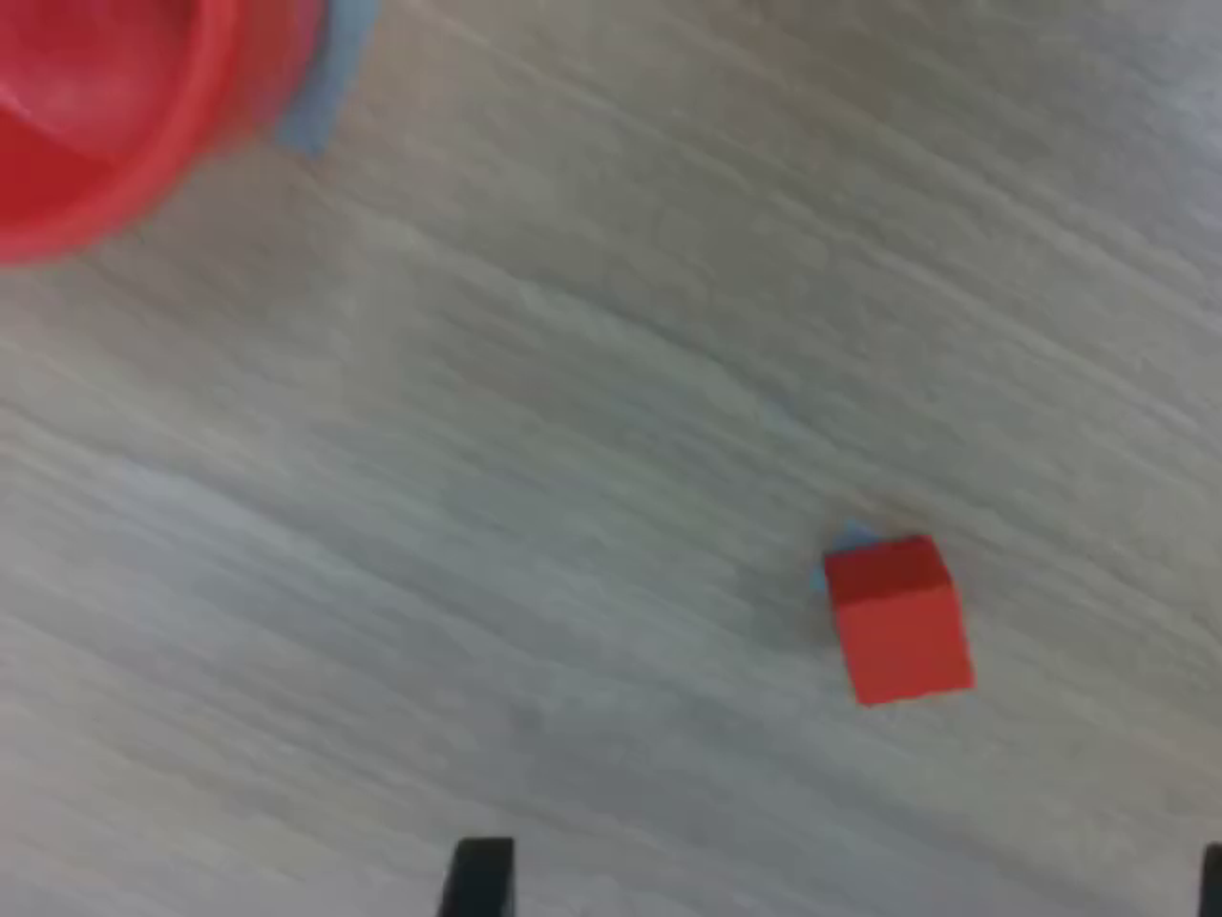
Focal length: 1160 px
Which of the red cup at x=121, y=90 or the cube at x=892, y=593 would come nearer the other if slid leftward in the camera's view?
The cube
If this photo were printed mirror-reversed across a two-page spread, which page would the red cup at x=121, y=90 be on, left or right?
Right
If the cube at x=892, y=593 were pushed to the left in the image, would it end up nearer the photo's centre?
Yes
